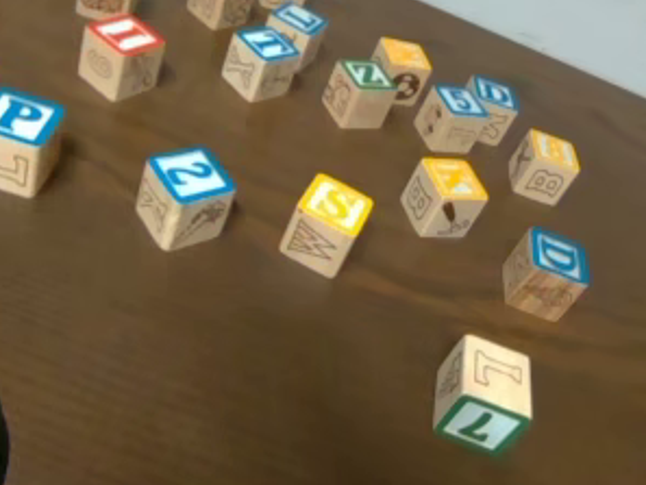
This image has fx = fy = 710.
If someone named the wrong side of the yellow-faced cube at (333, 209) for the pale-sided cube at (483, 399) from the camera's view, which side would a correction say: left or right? right
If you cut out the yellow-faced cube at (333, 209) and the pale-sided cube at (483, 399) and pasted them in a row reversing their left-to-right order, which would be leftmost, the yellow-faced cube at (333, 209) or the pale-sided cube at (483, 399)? the pale-sided cube
